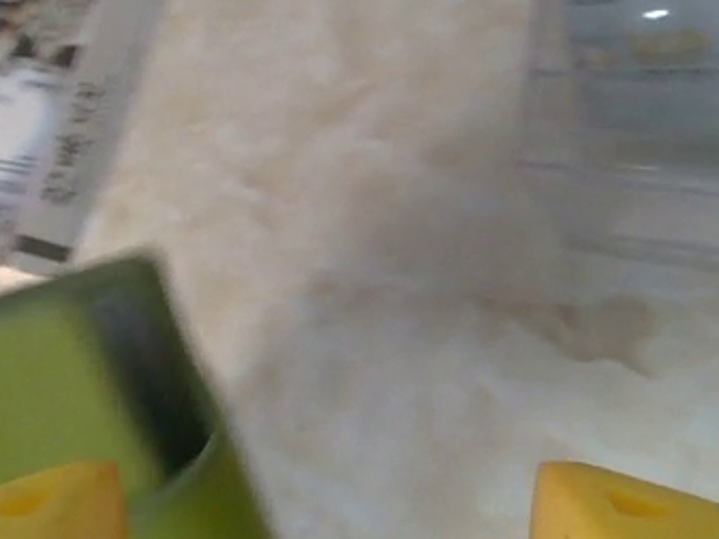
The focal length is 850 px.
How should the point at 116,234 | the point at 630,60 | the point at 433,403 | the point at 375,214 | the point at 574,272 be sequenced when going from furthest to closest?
the point at 116,234 → the point at 375,214 → the point at 433,403 → the point at 574,272 → the point at 630,60

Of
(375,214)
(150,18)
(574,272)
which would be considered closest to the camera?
(574,272)

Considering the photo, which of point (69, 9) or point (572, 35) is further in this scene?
point (69, 9)

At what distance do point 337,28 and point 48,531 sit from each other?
0.411 metres

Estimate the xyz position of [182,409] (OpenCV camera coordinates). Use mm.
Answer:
(-26, 21, 127)

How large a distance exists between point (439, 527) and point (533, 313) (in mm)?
92

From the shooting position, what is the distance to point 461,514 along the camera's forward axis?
0.339 meters

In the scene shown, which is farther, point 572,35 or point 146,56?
point 146,56

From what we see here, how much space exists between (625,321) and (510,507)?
8.2 centimetres

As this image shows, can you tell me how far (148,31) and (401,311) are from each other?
1.091ft

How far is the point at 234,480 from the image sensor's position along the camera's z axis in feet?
0.421

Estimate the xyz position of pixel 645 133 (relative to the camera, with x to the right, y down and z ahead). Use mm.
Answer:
(109, -52, 321)

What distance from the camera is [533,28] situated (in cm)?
36.8

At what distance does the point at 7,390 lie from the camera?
12.7cm

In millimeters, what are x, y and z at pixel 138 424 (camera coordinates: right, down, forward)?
(-32, 22, 121)

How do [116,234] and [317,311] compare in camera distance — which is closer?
[317,311]

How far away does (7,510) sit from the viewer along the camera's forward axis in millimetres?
80

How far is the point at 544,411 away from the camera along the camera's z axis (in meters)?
0.325

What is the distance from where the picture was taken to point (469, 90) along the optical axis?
0.383 meters

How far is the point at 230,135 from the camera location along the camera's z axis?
0.496 meters

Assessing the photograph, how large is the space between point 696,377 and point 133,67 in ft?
1.461

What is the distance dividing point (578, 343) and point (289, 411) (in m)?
0.151

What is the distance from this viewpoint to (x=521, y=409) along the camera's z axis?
0.331 metres
